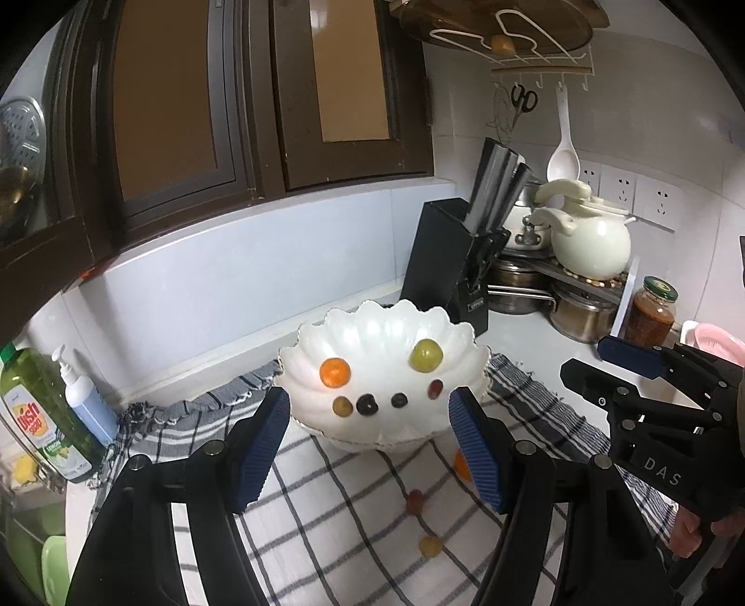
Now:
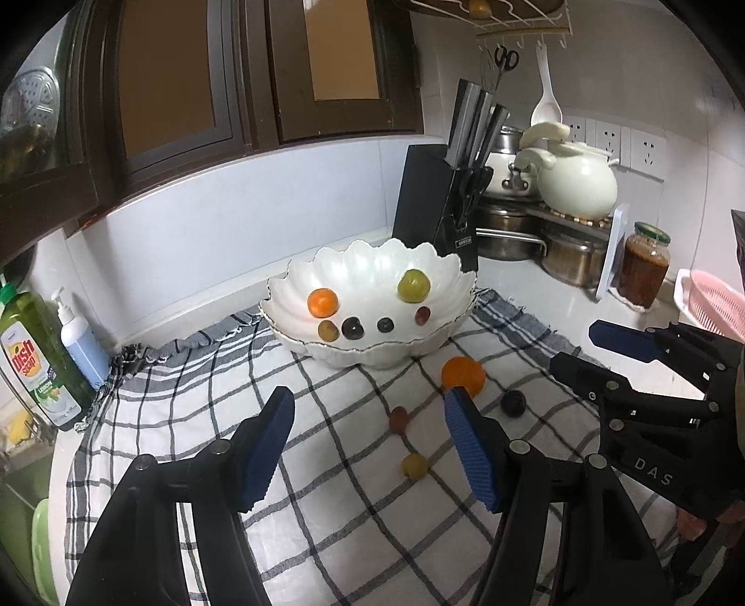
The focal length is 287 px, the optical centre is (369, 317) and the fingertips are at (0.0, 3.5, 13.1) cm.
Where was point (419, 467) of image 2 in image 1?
[434, 548]
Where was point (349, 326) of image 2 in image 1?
[364, 403]
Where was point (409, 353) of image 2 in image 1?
[423, 431]
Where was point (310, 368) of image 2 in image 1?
[326, 445]
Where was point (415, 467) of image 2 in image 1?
[431, 549]
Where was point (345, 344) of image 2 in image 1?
[360, 420]
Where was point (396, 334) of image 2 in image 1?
[410, 410]
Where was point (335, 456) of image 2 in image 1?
[357, 535]
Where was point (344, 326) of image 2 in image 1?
[359, 403]
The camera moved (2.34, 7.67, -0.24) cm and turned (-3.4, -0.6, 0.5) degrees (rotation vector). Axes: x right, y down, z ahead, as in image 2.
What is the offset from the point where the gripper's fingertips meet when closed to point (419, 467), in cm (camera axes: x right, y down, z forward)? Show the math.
Match in image 1: (434, 548)
Lens distortion: too large to triangulate
Depth ≈ 20.8 cm
Right of the camera ≈ 4.1 cm
Down from the camera ≈ 12.2 cm
Offset = (right, down, depth) - fingertips = (4.1, 12.2, 20.8) - (0.0, 3.5, 13.1) = (4.1, 8.7, 7.7) cm
Between the fingers? no
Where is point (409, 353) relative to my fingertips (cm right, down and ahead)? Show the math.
Match in image 1: (423, 431)
Lens distortion: too large to triangulate
Depth ≈ 28.6 cm
Right of the camera = (x - centre x) · depth / focal length = (409 - 369) · 28.6 / 287 = 4.0 cm
Down from the camera = (y - centre y) · depth / focal length = (353 - 317) · 28.6 / 287 = 3.6 cm
Offset = (right, down, depth) - fingertips = (4.0, 3.6, 28.6) - (0.0, 3.5, 13.1) = (4.0, 0.1, 15.5) cm
Between the fingers? no
